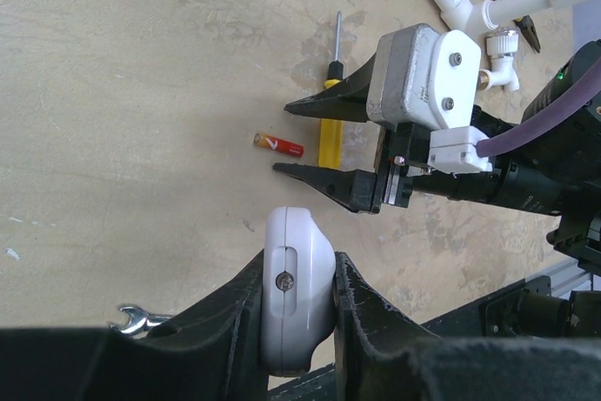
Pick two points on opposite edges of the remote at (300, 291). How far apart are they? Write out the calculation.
Actual size ≈ 1.9 cm
Edges: (262, 290), (332, 293)
Size in pixels = √((332 − 262)² + (293 − 290)²) = 70 px
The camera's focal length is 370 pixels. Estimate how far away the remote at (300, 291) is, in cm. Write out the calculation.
Distance = focal length × actual size ÷ size in pixels = 370 × 1.9 ÷ 70 = 10.0 cm
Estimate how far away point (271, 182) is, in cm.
31.2
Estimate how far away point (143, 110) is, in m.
0.252
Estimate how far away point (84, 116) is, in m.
0.232
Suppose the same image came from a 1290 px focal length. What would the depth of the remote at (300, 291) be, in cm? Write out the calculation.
Distance = focal length × actual size ÷ size in pixels = 1290 × 1.9 ÷ 70 = 35.0 cm
